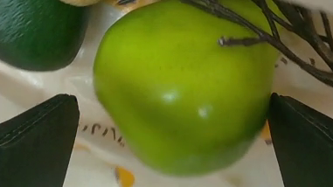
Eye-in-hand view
[request] Judging by the image, how wide do you think the green apple near [179, 86] is?
[a] 0.13 m
[b] 0.07 m
[c] 0.46 m
[d] 0.25 m
[reply] [b] 0.07 m
[request] The dark green fruit near [4, 4] — depth?
[a] 0.19 m
[b] 0.13 m
[c] 0.09 m
[reply] [b] 0.13 m
